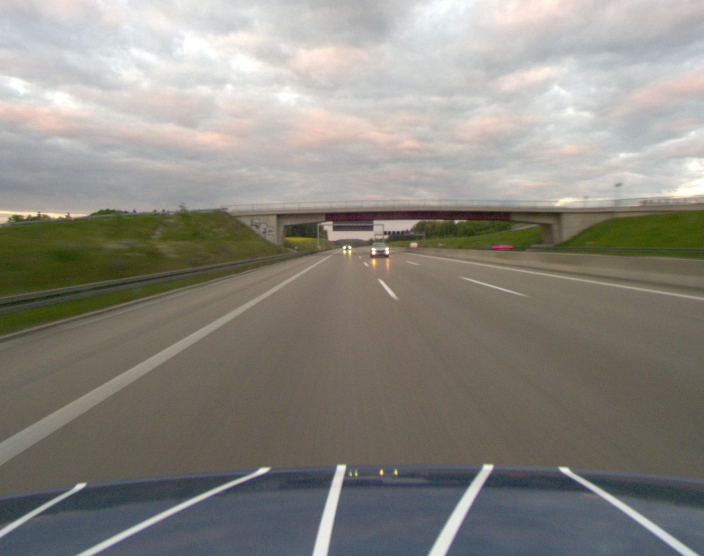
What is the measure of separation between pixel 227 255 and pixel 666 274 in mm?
26450

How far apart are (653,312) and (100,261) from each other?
17.7 m

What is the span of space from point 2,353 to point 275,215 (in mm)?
60895

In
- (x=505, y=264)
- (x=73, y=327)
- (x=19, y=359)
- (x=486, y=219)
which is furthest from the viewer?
(x=486, y=219)

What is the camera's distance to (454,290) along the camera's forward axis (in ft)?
48.1

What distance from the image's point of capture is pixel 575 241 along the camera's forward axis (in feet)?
210

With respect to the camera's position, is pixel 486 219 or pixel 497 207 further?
pixel 486 219

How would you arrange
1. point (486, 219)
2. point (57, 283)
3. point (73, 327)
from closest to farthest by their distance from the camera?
point (73, 327), point (57, 283), point (486, 219)

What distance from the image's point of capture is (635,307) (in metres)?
10.3

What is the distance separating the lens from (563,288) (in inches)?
573

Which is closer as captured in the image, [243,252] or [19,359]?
[19,359]

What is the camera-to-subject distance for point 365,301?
12.4 m

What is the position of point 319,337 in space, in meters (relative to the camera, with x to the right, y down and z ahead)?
(-0.60, 1.04, 7.85)

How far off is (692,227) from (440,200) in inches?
1224

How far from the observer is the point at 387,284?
55.4 feet

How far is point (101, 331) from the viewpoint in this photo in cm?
887

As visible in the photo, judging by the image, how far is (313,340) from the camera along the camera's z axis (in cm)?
763

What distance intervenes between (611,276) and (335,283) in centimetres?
1037

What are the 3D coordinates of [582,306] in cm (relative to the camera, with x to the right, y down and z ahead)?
(554, 65, 1069)

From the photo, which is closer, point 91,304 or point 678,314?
point 678,314

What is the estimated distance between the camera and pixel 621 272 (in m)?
15.8

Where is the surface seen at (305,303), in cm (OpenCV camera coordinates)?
(-135, 69, 1233)

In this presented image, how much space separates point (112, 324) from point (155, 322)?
0.90 meters
